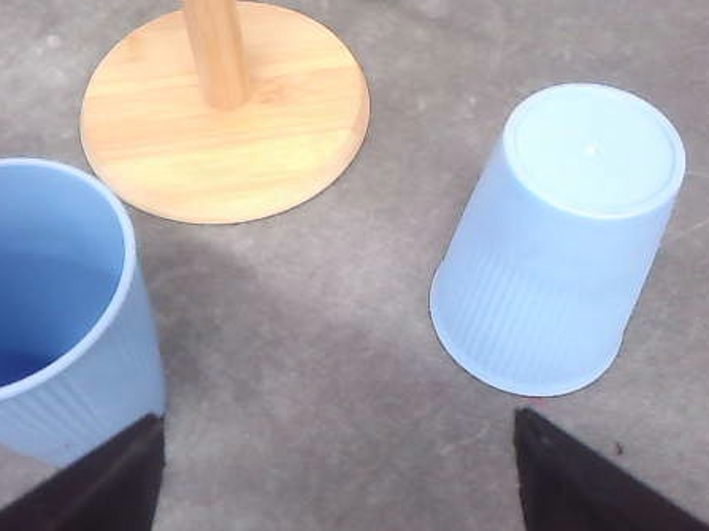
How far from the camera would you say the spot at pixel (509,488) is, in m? Around 0.280 metres.
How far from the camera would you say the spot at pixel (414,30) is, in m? Around 0.418 metres.
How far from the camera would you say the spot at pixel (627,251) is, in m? Around 0.234 metres.
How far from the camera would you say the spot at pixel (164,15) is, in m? Around 0.425 metres.
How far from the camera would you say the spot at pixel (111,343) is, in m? Around 0.203 metres.
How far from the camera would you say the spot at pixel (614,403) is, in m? Around 0.299 metres.
